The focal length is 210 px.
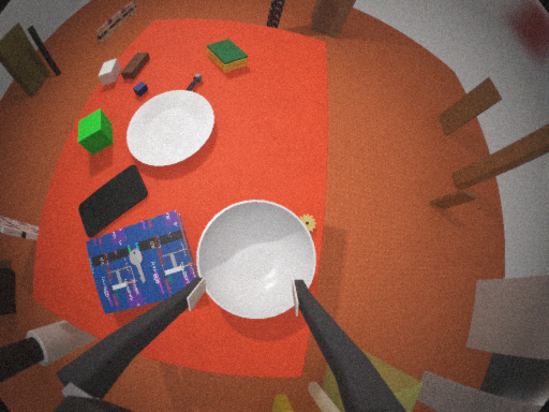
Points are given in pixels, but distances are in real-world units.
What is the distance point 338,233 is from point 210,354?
120.1cm

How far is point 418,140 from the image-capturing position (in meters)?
1.803

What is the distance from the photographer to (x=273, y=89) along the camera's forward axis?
43.0 cm

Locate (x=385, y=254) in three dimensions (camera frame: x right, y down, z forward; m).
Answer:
(0.837, 0.368, 1.390)

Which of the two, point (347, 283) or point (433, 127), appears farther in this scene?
point (433, 127)

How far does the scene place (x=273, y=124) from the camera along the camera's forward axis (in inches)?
15.94

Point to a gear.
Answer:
[308,222]

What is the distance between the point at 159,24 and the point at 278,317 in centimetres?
90.5

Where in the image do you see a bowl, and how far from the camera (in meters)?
[255,258], 0.333 meters

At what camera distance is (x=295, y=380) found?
3.450ft

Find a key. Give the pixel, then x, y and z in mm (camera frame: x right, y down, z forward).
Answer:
(137, 261), at (-210, 85, 265)

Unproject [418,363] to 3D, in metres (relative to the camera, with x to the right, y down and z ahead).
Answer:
(1.358, 1.479, 1.224)

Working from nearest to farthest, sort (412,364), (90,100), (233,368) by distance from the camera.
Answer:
(233,368), (90,100), (412,364)

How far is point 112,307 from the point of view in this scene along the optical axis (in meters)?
0.238

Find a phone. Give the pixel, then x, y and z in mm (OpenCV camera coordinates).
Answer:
[112, 200], at (-295, -11, 298)

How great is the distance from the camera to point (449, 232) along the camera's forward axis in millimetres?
1614

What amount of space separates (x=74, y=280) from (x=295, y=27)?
2945 mm

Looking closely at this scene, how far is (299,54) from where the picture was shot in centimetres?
48.6

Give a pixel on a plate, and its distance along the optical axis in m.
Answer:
(169,128), 0.356 m

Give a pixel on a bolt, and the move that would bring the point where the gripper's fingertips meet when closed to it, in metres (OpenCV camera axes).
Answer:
(195, 82), offset (-0.156, -0.330, 0.244)

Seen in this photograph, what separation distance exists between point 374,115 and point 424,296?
174.2 centimetres

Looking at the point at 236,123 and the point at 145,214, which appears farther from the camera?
the point at 236,123

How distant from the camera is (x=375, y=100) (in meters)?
1.792
